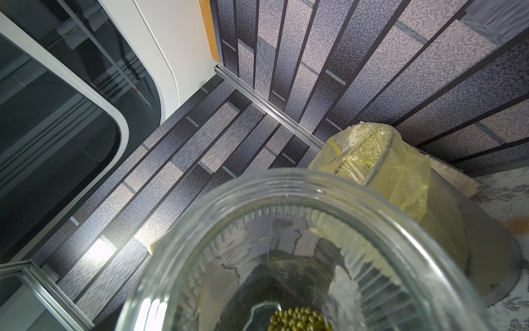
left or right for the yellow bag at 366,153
My answer: right.
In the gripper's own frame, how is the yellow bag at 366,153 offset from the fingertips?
Go 239 millimetres to the right, 86 millimetres down and 357 millimetres forward.
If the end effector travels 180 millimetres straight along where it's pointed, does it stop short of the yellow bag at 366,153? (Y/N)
Y
